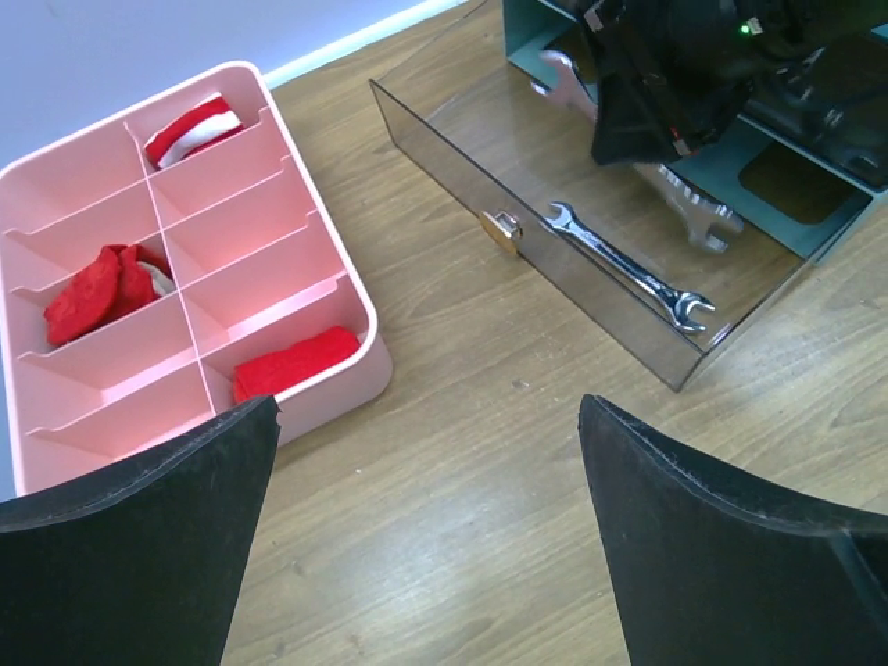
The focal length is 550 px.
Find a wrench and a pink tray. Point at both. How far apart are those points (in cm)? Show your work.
Wrench: at (680, 304), depth ≈ 38.3 cm
Pink tray: at (236, 215), depth ≈ 42.4 cm
Difference in the image plane ≈ 33.8 cm
Depth difference = 42.4 - 38.3 = 4.1 cm
Total distance = √(difference in the image plane² + depth difference²) = √(33.8² + 4.1²) = 34.0 cm
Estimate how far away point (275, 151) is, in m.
0.45
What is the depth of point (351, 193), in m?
0.48
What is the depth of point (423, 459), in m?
0.37
